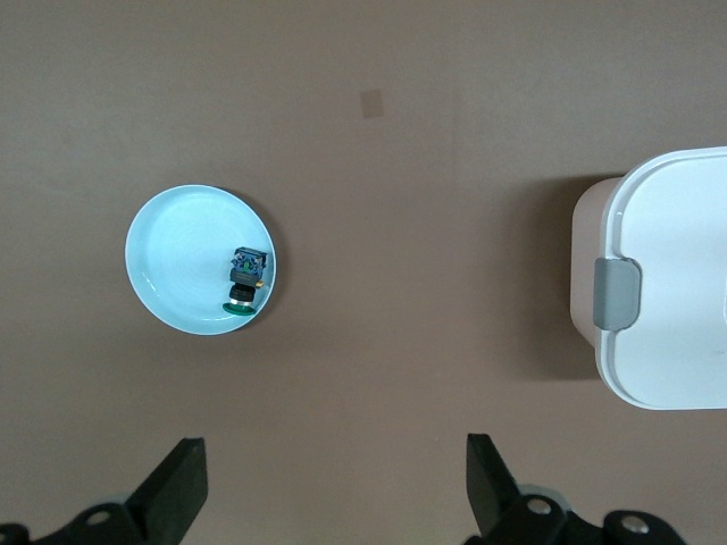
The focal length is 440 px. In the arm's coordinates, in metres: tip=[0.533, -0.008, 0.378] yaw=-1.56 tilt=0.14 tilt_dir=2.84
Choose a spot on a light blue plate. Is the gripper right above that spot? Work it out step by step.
Light blue plate: pixel (185, 235)
Where the gripper would land: (372, 257)
Error right in the picture ≈ -0.229 m
Error up in the picture ≈ 0.031 m
Picture right, in the arm's axes = (cos(yaw), sin(yaw)) = (cos(-1.56), sin(-1.56)) = (0.011, -1.000)
Picture up, in the arm's axes = (-sin(yaw), cos(yaw)) = (1.000, 0.011)
Move = error right × picture right + error up × picture up = -0.229 × (0.011, -1.000) + 0.031 × (1.000, 0.011) = (0.028, 0.229) m
Goal = tip + move = (0.533, -0.008) + (0.028, 0.229) = (0.561, 0.221) m
Length of the move = √(0.028² + 0.229²) = 0.231 m
Lined up (within 0.02 m)? 0.231 ≥ 0.02, so no
